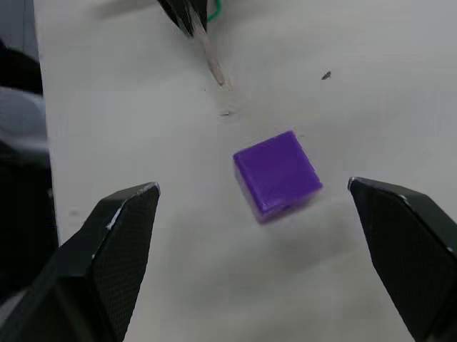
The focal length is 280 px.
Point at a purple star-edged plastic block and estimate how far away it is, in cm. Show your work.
Position in the image: (276, 174)
Endpoints: (243, 190), (308, 159)
Apparent span = sqrt((308 - 243)^2 + (190 - 159)^2) = 72 px
Real span: about 3.1 cm
Distance = focal length * real span / apparent span = 280 * 3.1 / 72 = 12.1 cm
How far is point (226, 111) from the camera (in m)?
0.161
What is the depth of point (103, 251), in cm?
5.9
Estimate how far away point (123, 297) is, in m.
0.068
